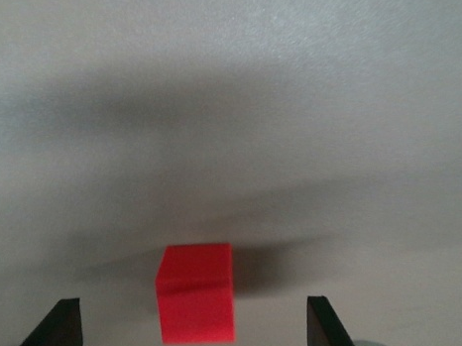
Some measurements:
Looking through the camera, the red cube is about 0.172 metres away.
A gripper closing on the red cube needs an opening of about 0.034 metres.
